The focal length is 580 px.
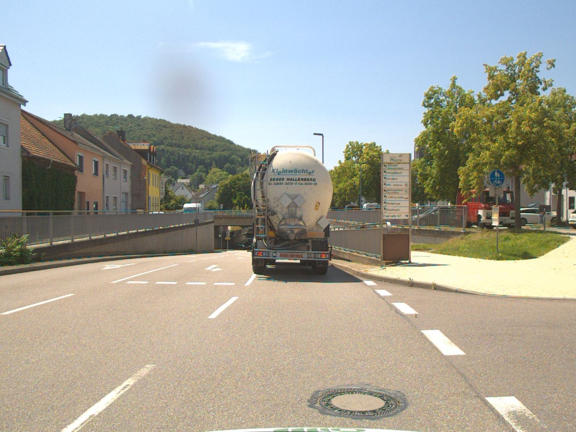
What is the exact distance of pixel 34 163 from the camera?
37194mm

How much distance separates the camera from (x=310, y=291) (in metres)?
13.6

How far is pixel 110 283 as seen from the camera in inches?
592

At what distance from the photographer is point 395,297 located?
11951 millimetres

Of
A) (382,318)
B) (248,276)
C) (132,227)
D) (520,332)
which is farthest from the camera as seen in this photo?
(132,227)

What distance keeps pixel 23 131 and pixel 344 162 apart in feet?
122

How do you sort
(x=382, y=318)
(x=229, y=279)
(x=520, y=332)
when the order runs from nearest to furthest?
1. (x=520, y=332)
2. (x=382, y=318)
3. (x=229, y=279)

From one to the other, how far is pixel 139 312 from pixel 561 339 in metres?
6.34

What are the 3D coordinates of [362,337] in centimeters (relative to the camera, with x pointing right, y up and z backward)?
(96, -149, -749)

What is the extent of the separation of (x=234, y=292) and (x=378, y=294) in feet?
10.5

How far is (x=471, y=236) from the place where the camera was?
94.7 ft

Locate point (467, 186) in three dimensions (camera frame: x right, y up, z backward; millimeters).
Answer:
(10188, 1604, -33041)

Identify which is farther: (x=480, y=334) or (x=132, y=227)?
(x=132, y=227)

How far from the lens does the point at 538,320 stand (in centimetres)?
842

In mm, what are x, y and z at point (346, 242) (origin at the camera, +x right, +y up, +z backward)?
(3216, -1384, -31741)

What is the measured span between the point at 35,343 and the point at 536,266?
14287 millimetres

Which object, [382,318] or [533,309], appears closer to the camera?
[382,318]

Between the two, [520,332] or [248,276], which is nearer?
[520,332]

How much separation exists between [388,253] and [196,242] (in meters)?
48.7

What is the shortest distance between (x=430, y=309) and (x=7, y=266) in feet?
46.9

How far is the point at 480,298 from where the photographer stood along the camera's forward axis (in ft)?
38.1

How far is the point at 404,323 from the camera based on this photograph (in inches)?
337

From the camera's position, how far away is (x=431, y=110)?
39.8 metres
